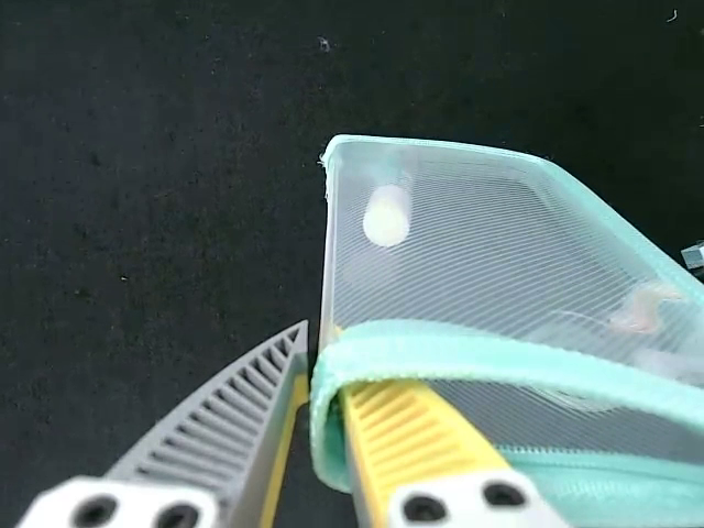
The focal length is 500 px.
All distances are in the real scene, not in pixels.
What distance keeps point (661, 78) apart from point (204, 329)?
0.974ft

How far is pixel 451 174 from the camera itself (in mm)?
264

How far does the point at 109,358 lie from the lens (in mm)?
275

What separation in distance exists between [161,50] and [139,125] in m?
0.046

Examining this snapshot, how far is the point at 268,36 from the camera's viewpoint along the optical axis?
0.947 ft

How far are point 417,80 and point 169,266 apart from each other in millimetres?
175

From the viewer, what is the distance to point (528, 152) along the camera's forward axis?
285 millimetres

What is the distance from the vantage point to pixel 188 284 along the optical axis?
10.92 inches

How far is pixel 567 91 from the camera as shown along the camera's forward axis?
288 mm

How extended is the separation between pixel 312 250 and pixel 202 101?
0.346 ft

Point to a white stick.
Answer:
(385, 215)

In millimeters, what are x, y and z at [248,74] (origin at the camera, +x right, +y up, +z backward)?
(-53, 105, -287)

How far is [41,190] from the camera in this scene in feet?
0.926

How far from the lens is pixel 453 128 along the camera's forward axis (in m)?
0.286

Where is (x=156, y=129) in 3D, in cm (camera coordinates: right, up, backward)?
(-10.4, 7.3, -28.4)
